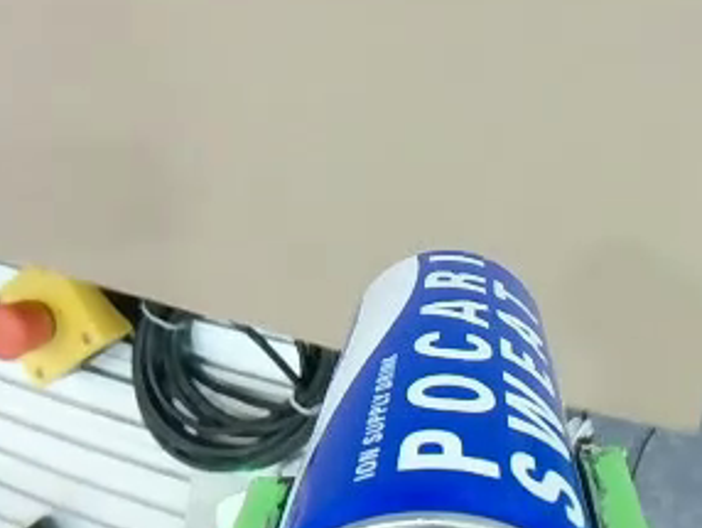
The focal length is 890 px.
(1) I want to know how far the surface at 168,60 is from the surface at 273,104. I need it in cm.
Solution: Roughly 6.3 centimeters
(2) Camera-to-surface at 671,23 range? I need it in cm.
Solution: Roughly 36.7 centimeters
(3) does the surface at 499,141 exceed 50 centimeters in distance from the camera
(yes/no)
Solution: No
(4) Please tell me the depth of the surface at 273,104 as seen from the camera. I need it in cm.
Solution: Roughly 42.8 centimeters
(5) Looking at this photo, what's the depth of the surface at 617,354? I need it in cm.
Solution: Roughly 40.1 centimeters
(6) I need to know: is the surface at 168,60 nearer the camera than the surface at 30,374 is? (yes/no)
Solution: Yes
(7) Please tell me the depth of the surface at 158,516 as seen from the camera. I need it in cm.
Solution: Roughly 56.0 centimeters
